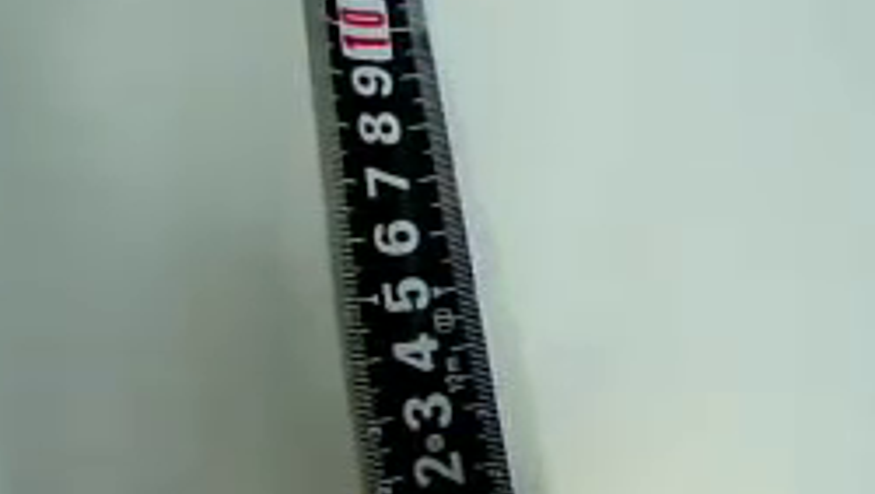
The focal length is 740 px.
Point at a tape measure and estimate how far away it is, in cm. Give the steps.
Pixel: (425, 394)
Endpoints: (322, 148), (446, 126)
Size in pixels = sqrt((446 - 322)^2 + (148 - 126)^2) = 126 px
True size ≈ 2.2 cm
Depth = focal length * true size / size in pixels = 740 * 2.2 / 126 = 12.9 cm
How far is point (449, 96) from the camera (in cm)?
14.2
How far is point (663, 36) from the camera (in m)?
0.142
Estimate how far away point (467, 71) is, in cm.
14.2
